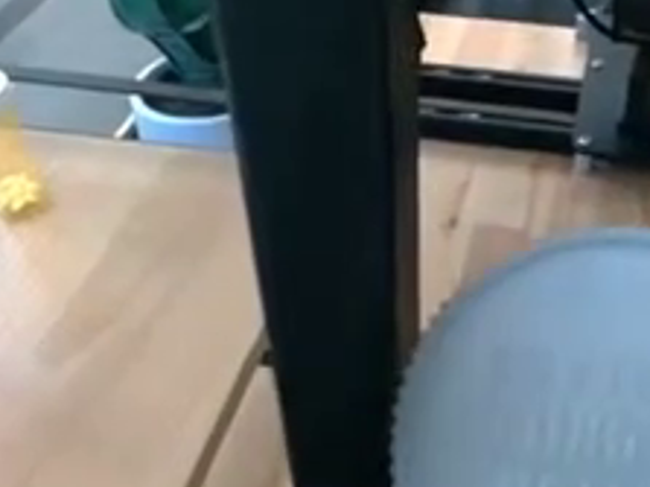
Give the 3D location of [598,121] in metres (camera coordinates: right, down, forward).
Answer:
(0.203, -0.091, 0.679)

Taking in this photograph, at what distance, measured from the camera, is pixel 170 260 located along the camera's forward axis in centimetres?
41.7

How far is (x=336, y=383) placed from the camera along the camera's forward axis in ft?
0.220

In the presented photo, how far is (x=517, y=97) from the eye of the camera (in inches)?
28.75

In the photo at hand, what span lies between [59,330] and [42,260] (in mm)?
45

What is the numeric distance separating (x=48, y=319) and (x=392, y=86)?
0.355 metres

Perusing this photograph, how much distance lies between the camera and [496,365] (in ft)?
0.207

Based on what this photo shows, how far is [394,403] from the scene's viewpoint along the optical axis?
6.6 cm

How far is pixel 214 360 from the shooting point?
372 mm

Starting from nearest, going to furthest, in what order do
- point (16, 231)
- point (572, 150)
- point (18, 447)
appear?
point (18, 447) < point (16, 231) < point (572, 150)

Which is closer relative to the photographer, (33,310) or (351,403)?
(351,403)

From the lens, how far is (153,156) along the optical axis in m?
0.476

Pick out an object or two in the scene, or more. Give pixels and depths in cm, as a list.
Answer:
- white cap (628, 462): 5.9 cm

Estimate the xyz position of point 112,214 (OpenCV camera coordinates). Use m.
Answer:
(-0.092, -0.013, 0.445)

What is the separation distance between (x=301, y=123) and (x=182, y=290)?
34.5 centimetres

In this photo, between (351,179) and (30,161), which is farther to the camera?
(30,161)

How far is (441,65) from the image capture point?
0.770 meters

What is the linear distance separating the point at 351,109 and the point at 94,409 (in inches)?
12.42
